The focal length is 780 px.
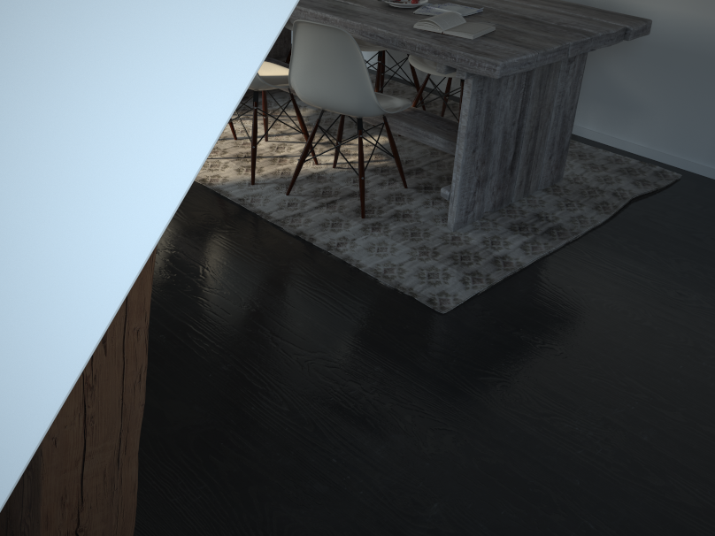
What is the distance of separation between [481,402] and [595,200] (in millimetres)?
1609

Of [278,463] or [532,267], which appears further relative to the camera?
[532,267]

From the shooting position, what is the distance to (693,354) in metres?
2.58

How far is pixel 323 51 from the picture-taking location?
300 cm

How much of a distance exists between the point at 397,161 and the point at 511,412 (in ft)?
5.07

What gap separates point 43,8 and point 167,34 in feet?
0.15

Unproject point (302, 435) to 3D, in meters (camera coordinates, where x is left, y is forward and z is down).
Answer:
(0.15, 2.14, 0.46)

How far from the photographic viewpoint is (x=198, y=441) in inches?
82.5

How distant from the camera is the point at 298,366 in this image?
7.89ft

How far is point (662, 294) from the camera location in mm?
2902

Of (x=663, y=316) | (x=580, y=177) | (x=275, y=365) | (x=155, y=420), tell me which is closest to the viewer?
(x=155, y=420)

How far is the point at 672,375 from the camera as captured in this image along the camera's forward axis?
8.13ft

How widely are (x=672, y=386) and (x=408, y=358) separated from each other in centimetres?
81

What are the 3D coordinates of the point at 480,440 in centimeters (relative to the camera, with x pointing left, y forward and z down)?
(-34, 216, 48)

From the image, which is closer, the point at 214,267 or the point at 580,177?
the point at 214,267

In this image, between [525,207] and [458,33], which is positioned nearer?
[458,33]

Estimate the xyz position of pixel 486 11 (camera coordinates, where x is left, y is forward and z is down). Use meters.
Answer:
(-0.55, 3.33, -1.09)

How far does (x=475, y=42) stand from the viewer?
2.85 metres

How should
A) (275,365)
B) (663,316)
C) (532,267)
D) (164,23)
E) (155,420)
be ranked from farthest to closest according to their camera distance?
(532,267)
(663,316)
(275,365)
(155,420)
(164,23)

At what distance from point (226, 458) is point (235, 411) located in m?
0.19

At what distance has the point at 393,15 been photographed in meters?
3.17

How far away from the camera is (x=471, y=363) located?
8.10ft

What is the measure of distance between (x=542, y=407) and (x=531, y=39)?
55.6 inches
